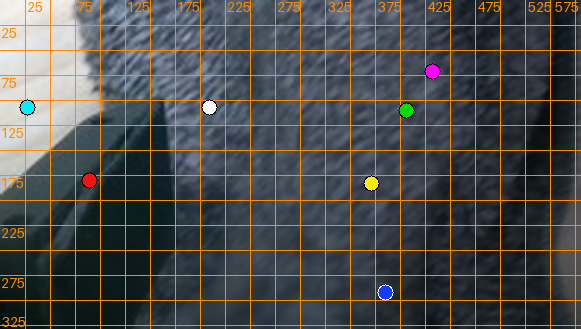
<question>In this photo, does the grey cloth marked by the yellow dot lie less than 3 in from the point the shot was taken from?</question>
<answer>no</answer>
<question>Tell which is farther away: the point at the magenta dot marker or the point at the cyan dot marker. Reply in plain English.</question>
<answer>The farther one is the point at the cyan dot marker.</answer>
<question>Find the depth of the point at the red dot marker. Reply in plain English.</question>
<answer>Roughly 3.1 in from the viewpoint.</answer>
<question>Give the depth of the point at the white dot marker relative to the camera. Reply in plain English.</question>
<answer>It's 4.3 in away.</answer>
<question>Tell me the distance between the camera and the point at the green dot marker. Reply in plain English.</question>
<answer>It's 4.2 in away.</answer>
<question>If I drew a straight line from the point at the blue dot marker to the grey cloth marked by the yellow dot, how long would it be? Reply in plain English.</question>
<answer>They're about 0.8 in apart.</answer>
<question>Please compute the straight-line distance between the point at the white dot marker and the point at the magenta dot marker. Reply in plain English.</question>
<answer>roughly 1.6 in</answer>
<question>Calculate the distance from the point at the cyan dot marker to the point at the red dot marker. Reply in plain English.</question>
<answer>Estimated: 3.7 in.</answer>
